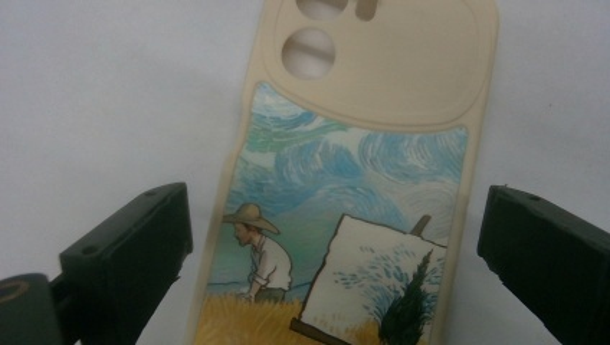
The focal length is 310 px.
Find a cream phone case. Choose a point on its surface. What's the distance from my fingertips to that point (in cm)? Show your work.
Where the fingertips would meet: at (329, 190), depth ≈ 11.2 cm
Cream phone case: at (331, 250), depth ≈ 9.9 cm
Ahead = object depth - fingertip depth = 9.9 - 11.2 = -1.3 cm
Right of the fingertips ≈ 0.0 cm
Down from the fingertips ≈ 1.8 cm
Distance = √(ahead² + right² + down²) = √((-1.3)² + 0.0² + 1.8²) = 2.2 cm
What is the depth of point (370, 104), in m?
0.104
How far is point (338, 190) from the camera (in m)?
0.101
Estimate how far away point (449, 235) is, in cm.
10.2
